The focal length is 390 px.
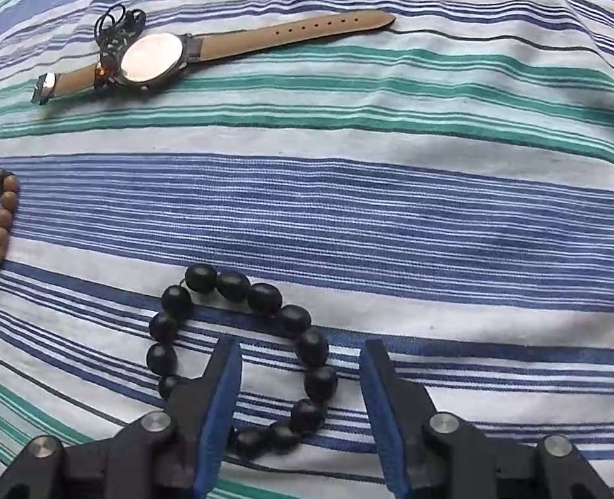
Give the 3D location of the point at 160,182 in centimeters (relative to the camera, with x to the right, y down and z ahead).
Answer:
(-6.8, -3.1, 16.9)

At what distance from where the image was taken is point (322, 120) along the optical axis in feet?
0.528

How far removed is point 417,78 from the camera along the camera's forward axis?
158 mm

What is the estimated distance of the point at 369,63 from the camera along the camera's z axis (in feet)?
0.540

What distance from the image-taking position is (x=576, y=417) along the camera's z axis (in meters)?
0.112

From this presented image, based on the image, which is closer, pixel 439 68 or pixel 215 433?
pixel 215 433

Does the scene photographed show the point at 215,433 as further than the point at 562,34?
No

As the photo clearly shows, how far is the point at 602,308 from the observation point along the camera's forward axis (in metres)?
0.119

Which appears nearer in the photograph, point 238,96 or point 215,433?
point 215,433

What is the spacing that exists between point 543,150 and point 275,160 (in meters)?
0.115

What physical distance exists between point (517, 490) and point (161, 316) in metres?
0.135

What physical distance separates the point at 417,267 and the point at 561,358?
0.068 m

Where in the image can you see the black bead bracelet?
(241,307)

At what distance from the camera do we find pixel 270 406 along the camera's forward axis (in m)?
0.135

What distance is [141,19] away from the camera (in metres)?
0.193

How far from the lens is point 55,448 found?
0.063 meters

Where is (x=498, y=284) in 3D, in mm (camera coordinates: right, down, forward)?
(71, 13, 131)

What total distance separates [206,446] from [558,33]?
224 millimetres
